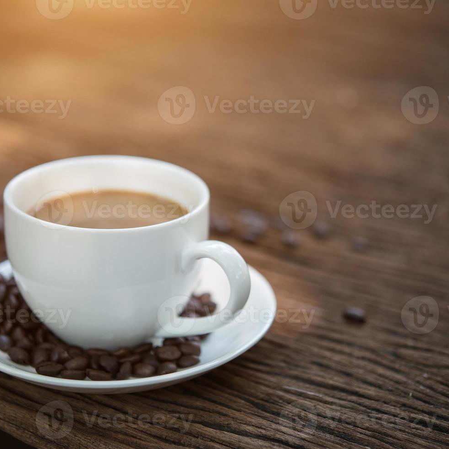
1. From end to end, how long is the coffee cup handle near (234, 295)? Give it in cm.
4.4 cm
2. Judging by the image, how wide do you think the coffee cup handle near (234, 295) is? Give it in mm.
30 mm
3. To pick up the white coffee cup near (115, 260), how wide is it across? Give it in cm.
8.6 cm
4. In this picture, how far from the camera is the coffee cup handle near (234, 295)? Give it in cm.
39.1 cm
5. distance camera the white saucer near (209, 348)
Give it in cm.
41.6 cm
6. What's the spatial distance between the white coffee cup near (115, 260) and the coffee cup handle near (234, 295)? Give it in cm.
5.3 cm
